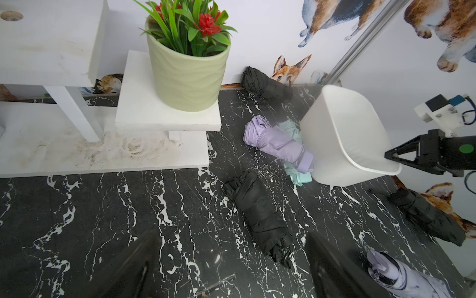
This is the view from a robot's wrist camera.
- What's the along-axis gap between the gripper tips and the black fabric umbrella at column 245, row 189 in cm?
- 20.1 cm
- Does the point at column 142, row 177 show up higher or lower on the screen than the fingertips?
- Higher
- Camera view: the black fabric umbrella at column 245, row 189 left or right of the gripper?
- Right
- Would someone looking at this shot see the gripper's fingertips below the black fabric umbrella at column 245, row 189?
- Yes
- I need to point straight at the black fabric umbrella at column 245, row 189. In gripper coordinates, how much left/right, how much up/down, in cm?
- 2.6 cm right / 14.0 cm down
